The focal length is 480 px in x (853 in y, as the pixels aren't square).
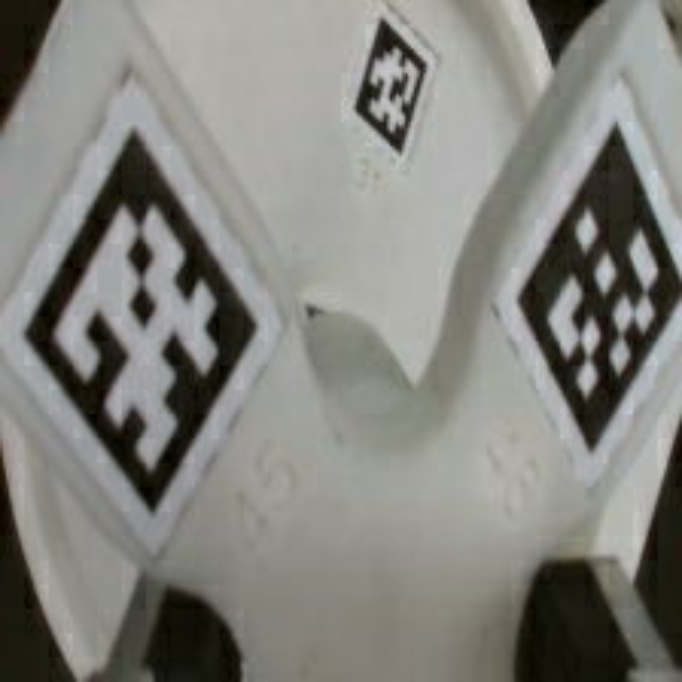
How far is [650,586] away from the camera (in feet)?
0.734

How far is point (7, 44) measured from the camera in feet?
0.519

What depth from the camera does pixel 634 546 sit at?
7.25 inches

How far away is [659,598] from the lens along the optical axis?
226 mm

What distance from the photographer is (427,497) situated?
0.064 meters

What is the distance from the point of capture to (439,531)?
0.065 m

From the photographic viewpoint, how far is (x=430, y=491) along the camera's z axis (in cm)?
6.4

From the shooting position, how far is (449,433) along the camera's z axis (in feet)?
0.204

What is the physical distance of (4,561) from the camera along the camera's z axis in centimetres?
18.2
